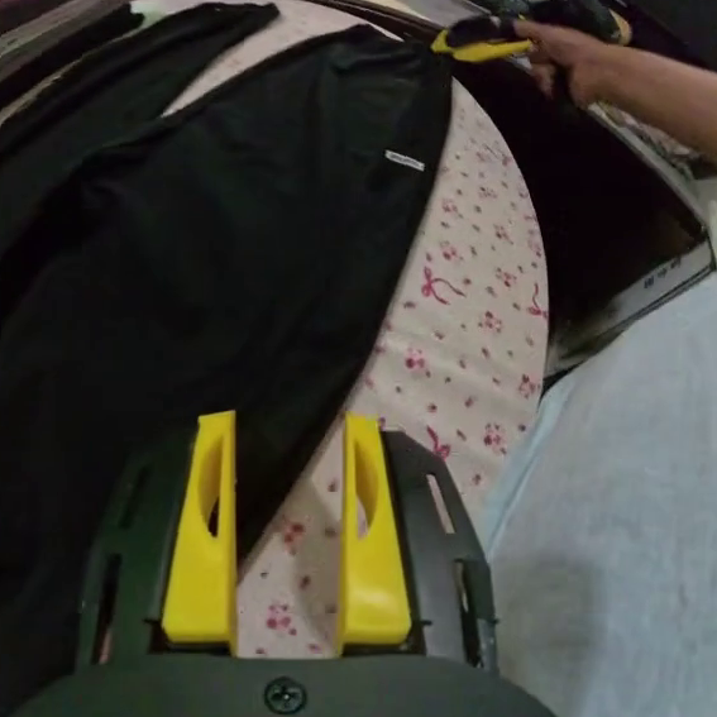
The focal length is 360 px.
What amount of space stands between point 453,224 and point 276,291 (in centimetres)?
15.8

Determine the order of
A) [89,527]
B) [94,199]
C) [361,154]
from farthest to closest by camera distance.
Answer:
[361,154], [94,199], [89,527]

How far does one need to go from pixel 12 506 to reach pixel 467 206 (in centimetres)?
40.2

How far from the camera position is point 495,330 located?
25.2 cm

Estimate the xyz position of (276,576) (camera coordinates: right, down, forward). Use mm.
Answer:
(-40, 114, 161)

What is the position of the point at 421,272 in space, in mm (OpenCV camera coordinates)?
(46, -62, 255)

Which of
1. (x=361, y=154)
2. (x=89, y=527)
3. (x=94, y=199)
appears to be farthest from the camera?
(x=361, y=154)

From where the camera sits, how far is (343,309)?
227 mm

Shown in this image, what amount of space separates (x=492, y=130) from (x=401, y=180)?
0.620ft

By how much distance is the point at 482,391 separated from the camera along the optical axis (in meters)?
0.231

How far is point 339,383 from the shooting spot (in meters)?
0.208

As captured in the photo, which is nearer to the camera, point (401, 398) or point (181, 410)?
point (181, 410)

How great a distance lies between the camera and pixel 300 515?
6.93 inches

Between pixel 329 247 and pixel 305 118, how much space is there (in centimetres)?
16.2

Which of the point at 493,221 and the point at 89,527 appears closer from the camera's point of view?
the point at 89,527

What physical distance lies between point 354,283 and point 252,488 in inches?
5.66

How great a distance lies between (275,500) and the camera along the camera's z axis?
0.176 metres

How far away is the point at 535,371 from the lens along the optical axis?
249mm

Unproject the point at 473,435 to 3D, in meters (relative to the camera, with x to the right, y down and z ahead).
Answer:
(0.074, 0.046, 0.219)

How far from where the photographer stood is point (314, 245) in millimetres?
240

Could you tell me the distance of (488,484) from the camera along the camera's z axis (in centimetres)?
21.0

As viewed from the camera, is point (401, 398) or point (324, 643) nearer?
point (324, 643)

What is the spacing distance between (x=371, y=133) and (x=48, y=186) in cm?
29.7
